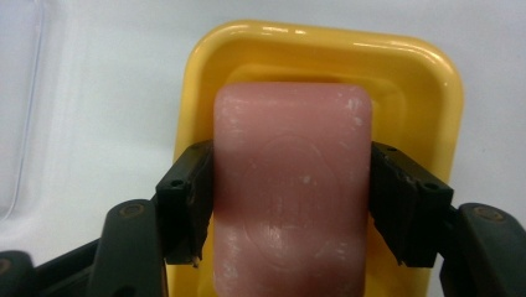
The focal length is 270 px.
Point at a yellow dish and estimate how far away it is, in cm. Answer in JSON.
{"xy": [251, 51], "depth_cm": 9.8}
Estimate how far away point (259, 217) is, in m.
0.076
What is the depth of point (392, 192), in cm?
7.3
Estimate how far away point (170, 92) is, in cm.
13.2
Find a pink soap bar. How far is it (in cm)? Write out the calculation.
Position in the image: (293, 126)
Opposite edges: (215, 189), (367, 189)
Span in pixels = 367 - 215 = 152 px
Physical span ≈ 4.4 cm
Depth = focal length * physical span / span in pixels = 270 * 4.4 / 152 = 7.8 cm
